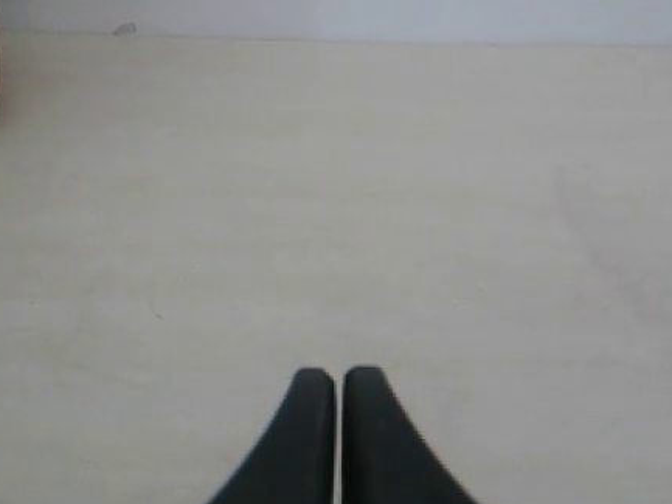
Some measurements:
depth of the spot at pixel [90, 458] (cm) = 32.0
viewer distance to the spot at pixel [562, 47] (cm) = 66.0
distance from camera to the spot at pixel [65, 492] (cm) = 30.6
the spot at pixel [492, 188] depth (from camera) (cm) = 48.0
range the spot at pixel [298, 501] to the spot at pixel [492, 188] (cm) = 41.8
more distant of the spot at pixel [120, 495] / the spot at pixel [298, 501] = spot at pixel [120, 495]
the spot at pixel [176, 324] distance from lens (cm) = 38.1
